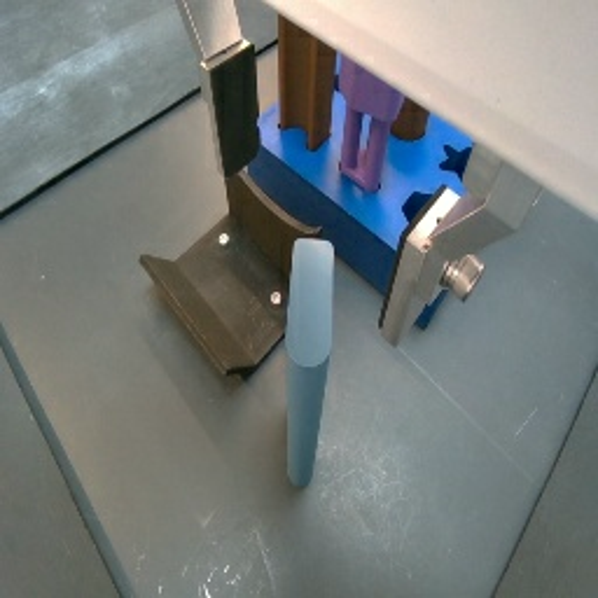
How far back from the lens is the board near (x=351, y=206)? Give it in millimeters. I'd say 330 millimeters.
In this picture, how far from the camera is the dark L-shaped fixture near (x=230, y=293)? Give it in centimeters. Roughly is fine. It's about 34 centimeters away.
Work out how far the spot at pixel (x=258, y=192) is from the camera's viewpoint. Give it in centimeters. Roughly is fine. Its depth is about 32 centimeters.
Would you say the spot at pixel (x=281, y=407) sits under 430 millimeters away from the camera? Yes
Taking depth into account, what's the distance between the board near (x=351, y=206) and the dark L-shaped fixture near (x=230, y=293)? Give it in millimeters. Somewhere around 126 millimeters.
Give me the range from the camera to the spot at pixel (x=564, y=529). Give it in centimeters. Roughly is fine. 24 centimeters from the camera.
